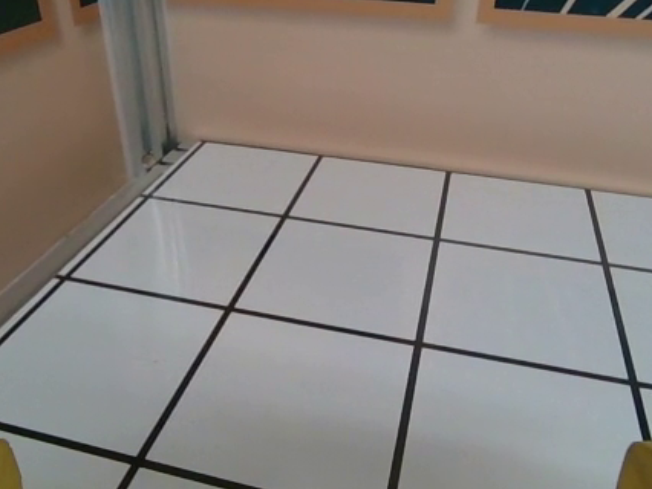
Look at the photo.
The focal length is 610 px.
From the camera's viewpoint, the farther of pixel (6,358) and pixel (26,150) is pixel (26,150).
As for pixel (291,468) and pixel (606,66), the farther away is pixel (606,66).
The distance between the lens and pixel (609,145) is forty-seven centimetres.
From where the picture was taken, the metal corner post at (133,26) is about forty-nine centimetres away.
As the crow flies, pixel (342,68) to the metal corner post at (133,26) is seventeen centimetres.
Measured point to point, pixel (616,367) and pixel (606,66) are twenty-five centimetres apart.
Pixel (616,367) appears at a camera distance of twenty-nine centimetres.
